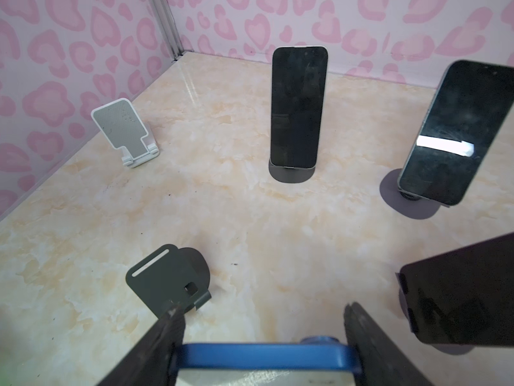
The real-world width of the stand is close to 0.092 m.
The stand is at a depth of 0.243 m.
The estimated length of the blue-edged phone is 0.063 m.
The 3D distance between the blue-edged phone at (x=266, y=359) and the stand at (x=169, y=280) comes to 0.204 m.
